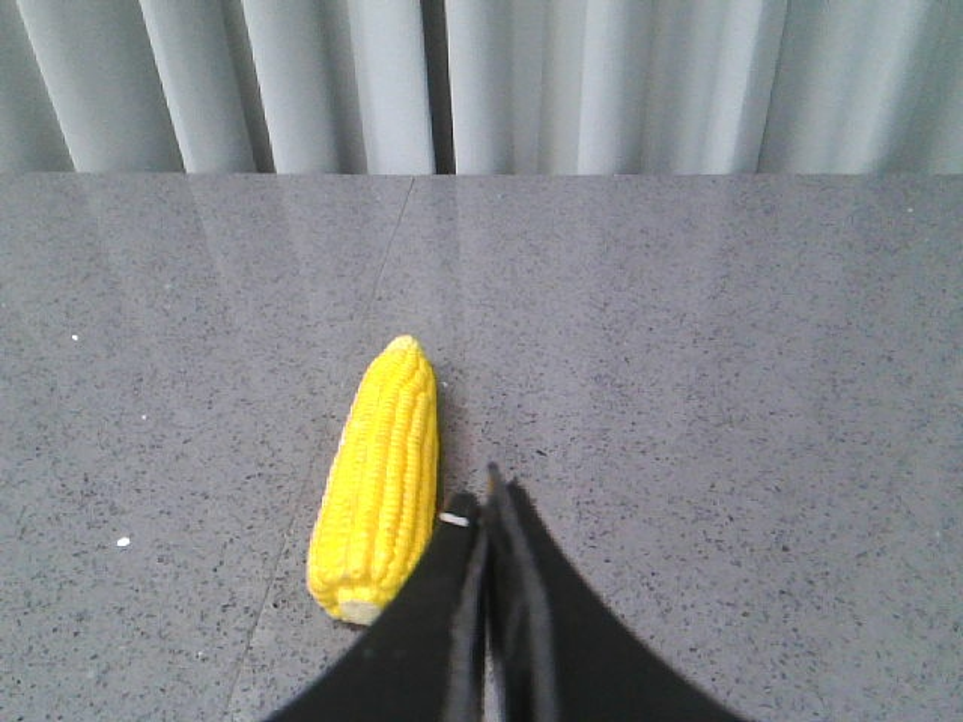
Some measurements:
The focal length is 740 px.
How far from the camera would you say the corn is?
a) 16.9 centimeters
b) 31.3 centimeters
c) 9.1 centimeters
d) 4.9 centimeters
b) 31.3 centimeters

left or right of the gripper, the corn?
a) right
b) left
b) left

